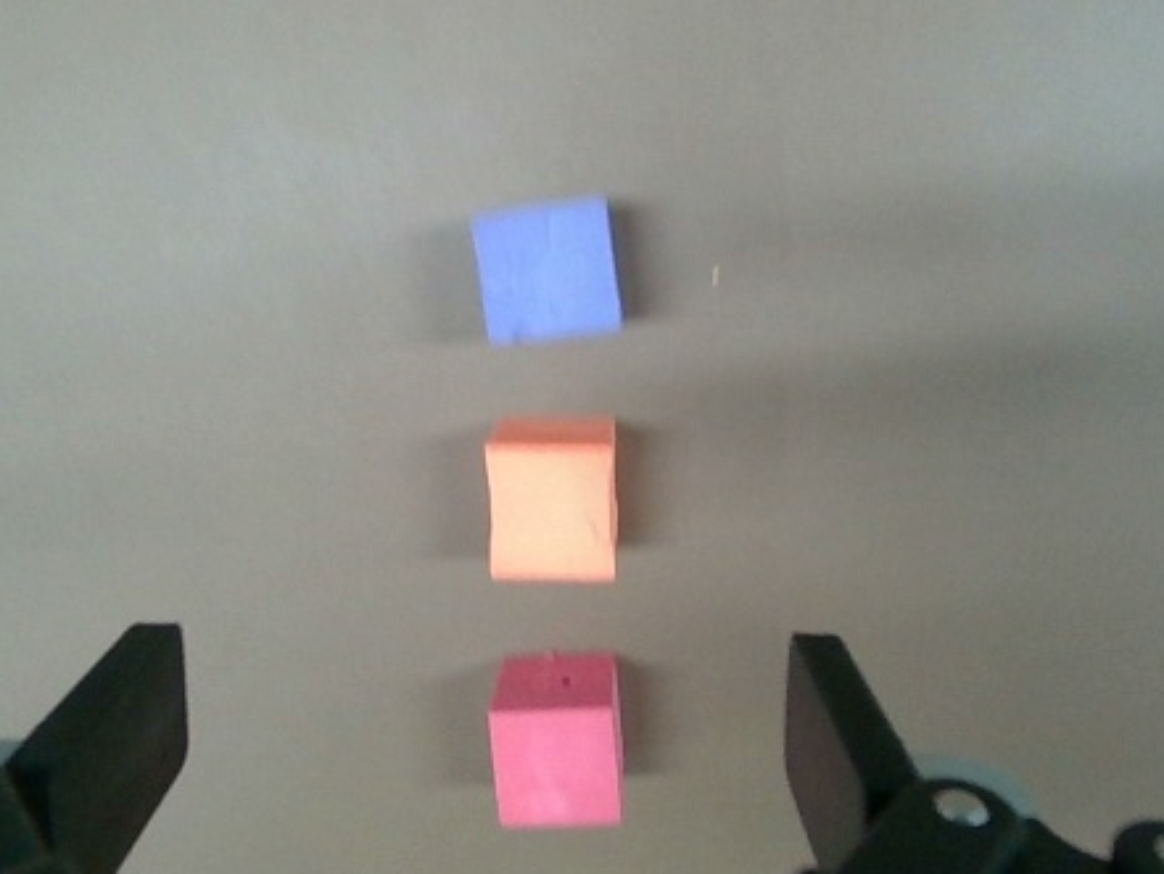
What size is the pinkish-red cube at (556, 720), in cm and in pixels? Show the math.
Actual span ≈ 8.2 cm
Endpoints: (556, 653), (556, 827)
Span in the image = 827 - 653 = 174 px
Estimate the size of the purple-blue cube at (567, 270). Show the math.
Actual span ≈ 6.3 cm
Endpoints: (478, 281), (616, 264)
Span in the image = √((616 - 478)² + (281 - 264)²) = 139 px
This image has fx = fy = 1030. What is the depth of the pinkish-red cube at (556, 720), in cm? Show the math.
Depth = focal length × actual span / span in the image = 1030 × 8.2 / 174 = 48.5 cm
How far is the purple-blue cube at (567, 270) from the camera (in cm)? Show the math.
Depth = focal length × actual span / span in the image = 1030 × 6.3 / 139 = 46.7 cm
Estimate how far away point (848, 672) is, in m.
0.137
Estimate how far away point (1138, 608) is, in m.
0.518
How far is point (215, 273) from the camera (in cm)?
53.6
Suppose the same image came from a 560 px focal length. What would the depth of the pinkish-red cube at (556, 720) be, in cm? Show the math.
Depth = focal length × actual span / span in the image = 560 × 8.2 / 174 = 26.4 cm
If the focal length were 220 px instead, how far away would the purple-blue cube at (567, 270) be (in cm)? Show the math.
Depth = focal length × actual span / span in the image = 220 × 6.3 / 139 = 10.0 cm
